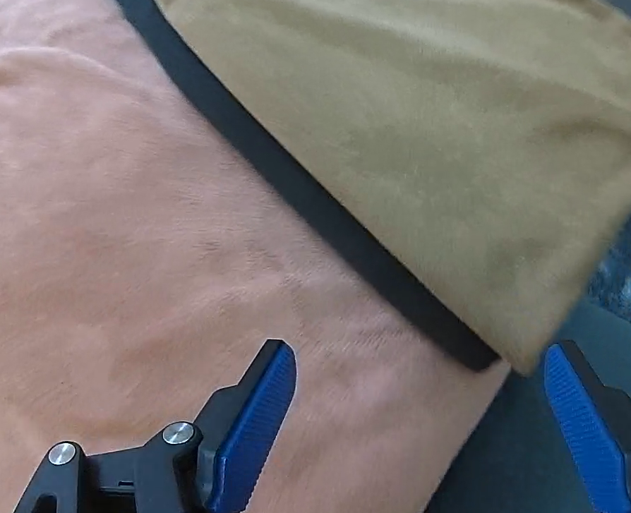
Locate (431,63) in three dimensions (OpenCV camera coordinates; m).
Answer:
(0.053, -0.093, 0.190)

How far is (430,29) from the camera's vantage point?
0.200 m

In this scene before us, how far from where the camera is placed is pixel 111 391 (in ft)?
0.542

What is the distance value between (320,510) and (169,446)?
0.106 m

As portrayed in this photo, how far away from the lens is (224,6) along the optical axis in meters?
0.197

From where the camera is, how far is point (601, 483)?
63mm

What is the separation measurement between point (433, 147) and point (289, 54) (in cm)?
8.1

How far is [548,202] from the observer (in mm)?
163

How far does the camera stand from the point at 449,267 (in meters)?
0.155

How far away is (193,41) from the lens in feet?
0.639

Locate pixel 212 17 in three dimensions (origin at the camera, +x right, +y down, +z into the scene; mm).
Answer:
(-59, -119, 196)

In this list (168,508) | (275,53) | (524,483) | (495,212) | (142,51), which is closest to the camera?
(168,508)

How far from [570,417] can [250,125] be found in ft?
0.607

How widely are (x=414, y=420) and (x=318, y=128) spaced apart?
129 millimetres

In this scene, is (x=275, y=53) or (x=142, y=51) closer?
(x=275, y=53)

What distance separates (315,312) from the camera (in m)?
0.186

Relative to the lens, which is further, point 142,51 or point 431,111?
point 142,51

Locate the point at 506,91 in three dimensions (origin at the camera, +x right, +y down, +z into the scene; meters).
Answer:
(0.089, -0.080, 0.185)

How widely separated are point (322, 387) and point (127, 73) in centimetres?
21.2

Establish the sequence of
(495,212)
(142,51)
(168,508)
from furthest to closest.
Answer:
(142,51)
(495,212)
(168,508)

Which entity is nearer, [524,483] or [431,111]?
[431,111]

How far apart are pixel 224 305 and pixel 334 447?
7.5 cm

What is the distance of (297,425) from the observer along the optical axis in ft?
0.551
